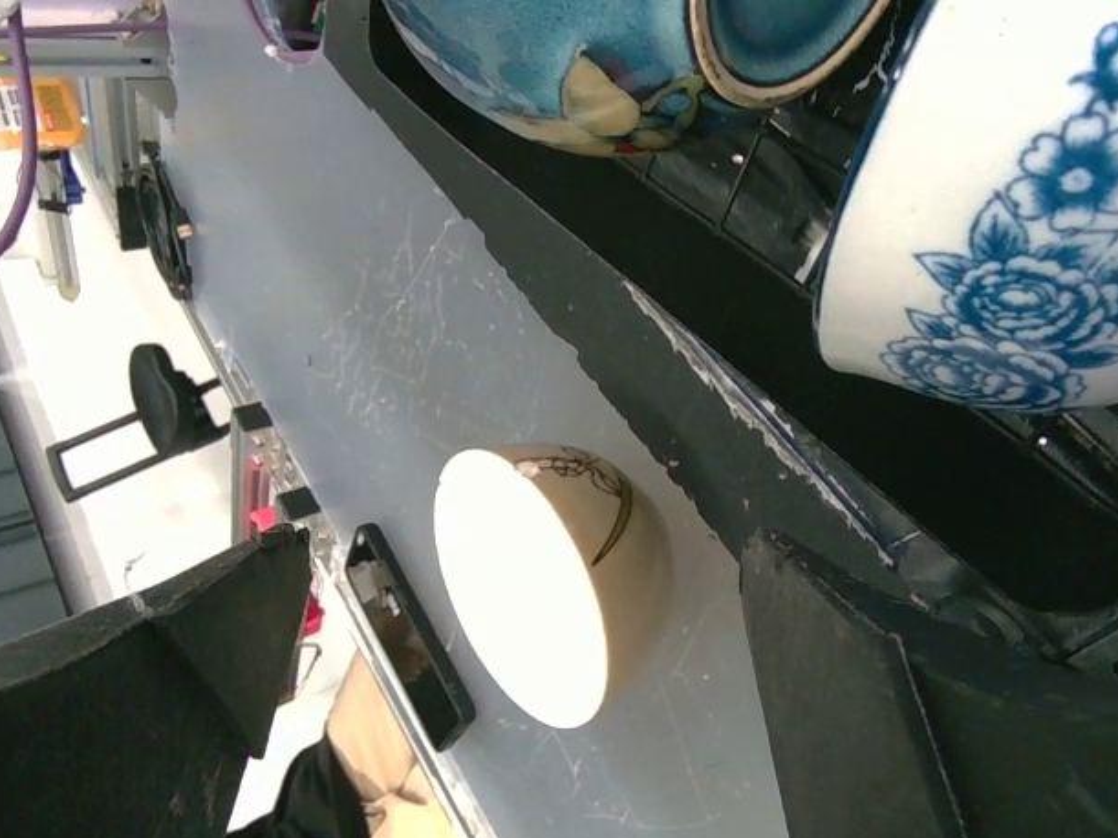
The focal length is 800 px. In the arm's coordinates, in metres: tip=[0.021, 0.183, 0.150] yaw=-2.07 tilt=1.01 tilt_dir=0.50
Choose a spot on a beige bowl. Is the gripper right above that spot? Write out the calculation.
Beige bowl: at (551, 535)
Spot straight below the gripper: (920, 394)
Gap right in the picture ≈ -0.090 m
Gap up in the picture ≈ -0.063 m
Picture right, in the arm's axes = (cos(yaw), sin(yaw)) = (cos(-2.07), sin(-2.07)) = (-0.479, -0.878)
Picture up, in the arm's axes = (-sin(yaw), cos(yaw)) = (0.878, -0.479)
Move = gap right × picture right + gap up × picture up = -0.090 × (-0.479, -0.878) + (-0.063) × (0.878, -0.479) = (-0.012, 0.109) m
New position = tip + move = (0.021, 0.183) + (-0.012, 0.109) = (0.009, 0.292) m
Length of the move = √((-0.012)² + 0.109²) = 0.110 m
Lined up (within 0.02 m)? 0.110 ≥ 0.02, so no
